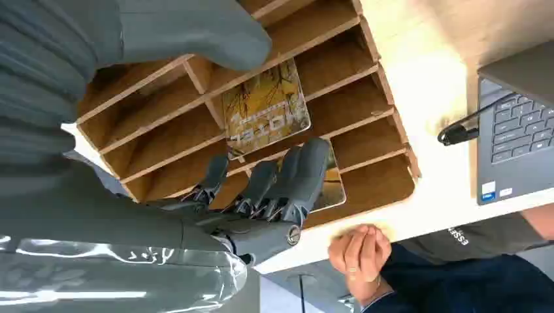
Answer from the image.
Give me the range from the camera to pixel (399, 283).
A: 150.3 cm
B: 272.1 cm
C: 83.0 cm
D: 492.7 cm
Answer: C
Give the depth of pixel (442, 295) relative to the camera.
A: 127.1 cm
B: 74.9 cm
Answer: B
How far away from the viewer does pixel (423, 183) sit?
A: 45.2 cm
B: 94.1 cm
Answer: A
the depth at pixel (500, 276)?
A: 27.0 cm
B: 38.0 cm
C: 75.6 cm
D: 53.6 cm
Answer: C
